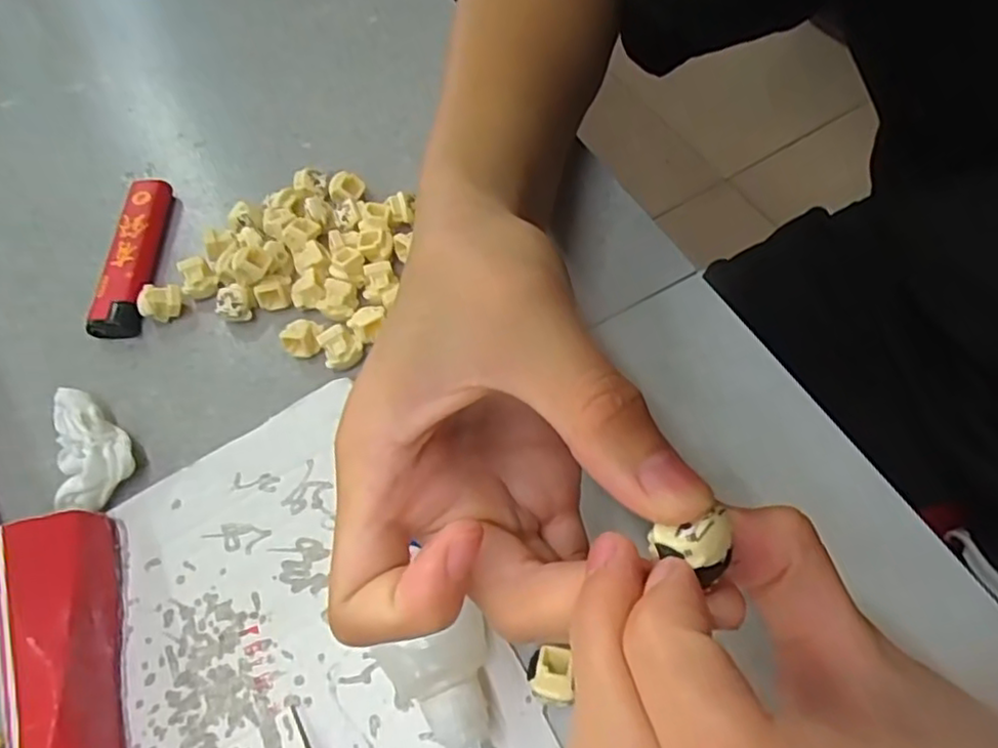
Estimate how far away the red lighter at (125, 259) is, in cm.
29.7
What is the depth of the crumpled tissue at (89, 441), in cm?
25.1
